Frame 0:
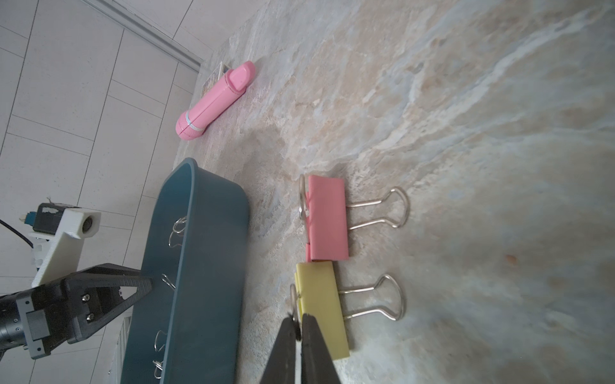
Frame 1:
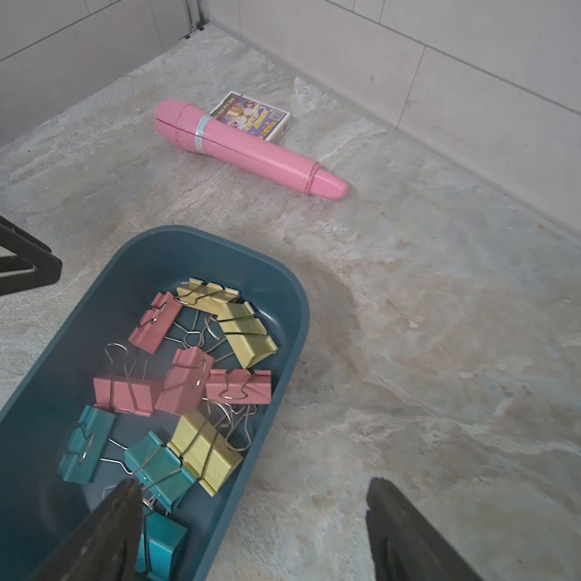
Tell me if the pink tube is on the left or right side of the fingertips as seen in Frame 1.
left

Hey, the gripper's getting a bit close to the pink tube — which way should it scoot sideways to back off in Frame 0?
right

